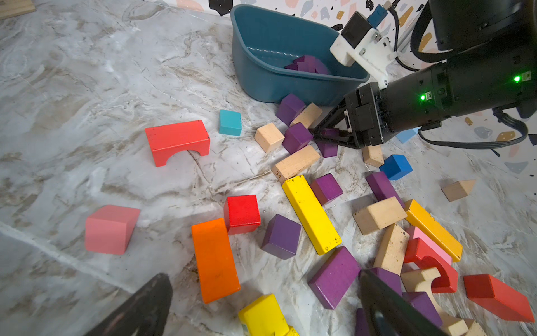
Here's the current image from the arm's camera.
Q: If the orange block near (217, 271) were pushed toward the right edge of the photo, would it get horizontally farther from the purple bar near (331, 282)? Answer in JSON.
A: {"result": "no"}
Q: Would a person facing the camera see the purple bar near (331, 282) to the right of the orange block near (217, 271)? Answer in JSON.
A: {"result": "no"}
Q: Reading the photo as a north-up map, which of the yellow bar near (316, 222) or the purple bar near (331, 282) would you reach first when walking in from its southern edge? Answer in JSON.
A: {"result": "the purple bar"}
